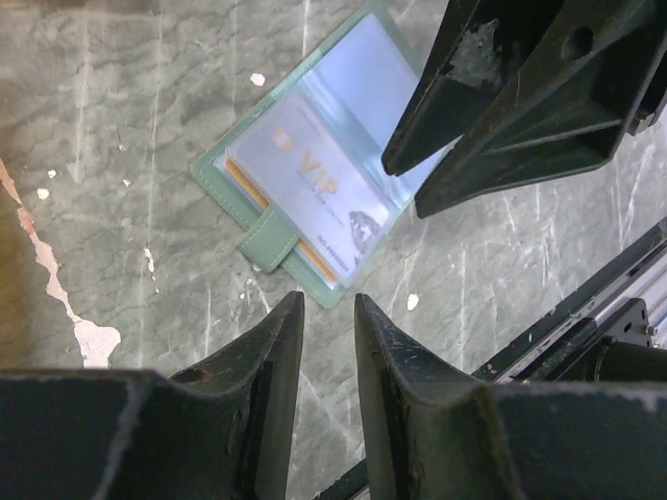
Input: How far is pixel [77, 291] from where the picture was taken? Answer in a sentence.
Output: Pixel [77, 291] lies at roughly 16.8 centimeters from the camera.
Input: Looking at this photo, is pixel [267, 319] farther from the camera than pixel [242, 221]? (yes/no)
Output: no
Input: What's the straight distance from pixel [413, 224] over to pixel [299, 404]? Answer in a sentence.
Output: Going straight from pixel [413, 224] to pixel [299, 404] covers 13.0 centimeters.
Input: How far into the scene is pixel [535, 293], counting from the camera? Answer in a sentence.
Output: Pixel [535, 293] has a depth from the camera of 33.3 centimeters.
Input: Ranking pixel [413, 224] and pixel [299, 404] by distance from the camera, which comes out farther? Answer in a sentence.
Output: Of pixel [413, 224] and pixel [299, 404], the one sitting further away is pixel [413, 224].
